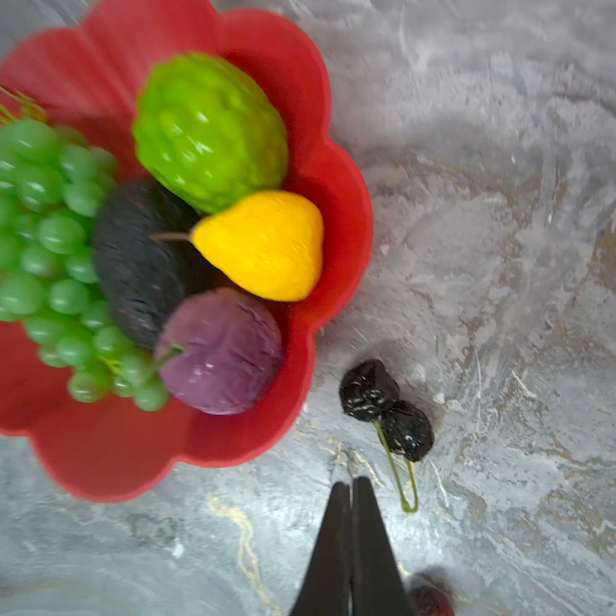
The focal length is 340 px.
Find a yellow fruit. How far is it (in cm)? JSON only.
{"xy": [258, 240], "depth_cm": 15.2}
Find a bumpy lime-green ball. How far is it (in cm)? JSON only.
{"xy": [211, 135], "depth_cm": 14.9}
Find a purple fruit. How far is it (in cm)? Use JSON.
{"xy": [221, 375], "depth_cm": 15.1}
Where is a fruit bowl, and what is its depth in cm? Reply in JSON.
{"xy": [108, 447], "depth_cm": 18.0}
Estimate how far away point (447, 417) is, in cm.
19.2
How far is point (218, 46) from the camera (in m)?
0.19
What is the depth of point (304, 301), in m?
0.18
